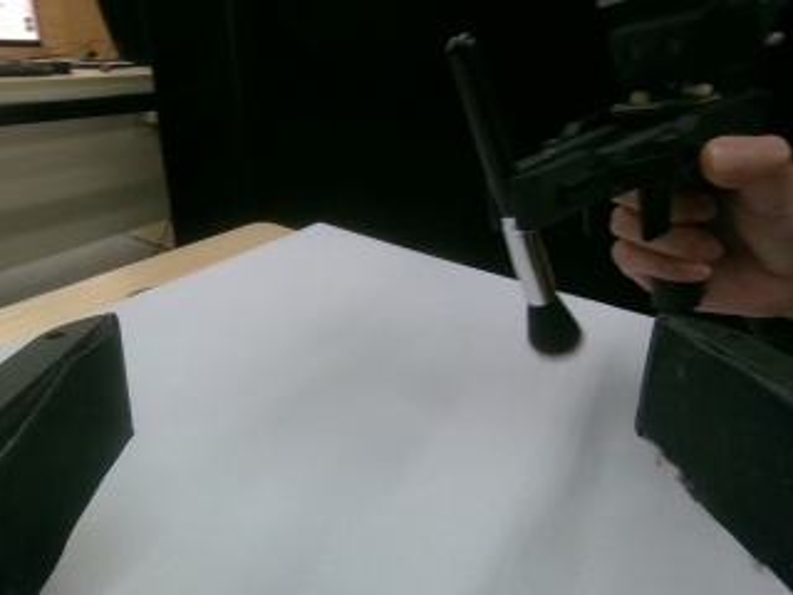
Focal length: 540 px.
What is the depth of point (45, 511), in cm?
6.7
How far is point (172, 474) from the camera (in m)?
0.302
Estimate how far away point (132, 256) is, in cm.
204.2
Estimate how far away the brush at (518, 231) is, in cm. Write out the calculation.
Real span: about 14.2 cm
Opposite edges: (449, 41), (562, 353)
Apparent span = sqrt((562 - 449)^2 + (353 - 41)^2) = 332 px
Distance = focal length * real span / apparent span = 540 * 14.2 / 332 = 23.1 cm
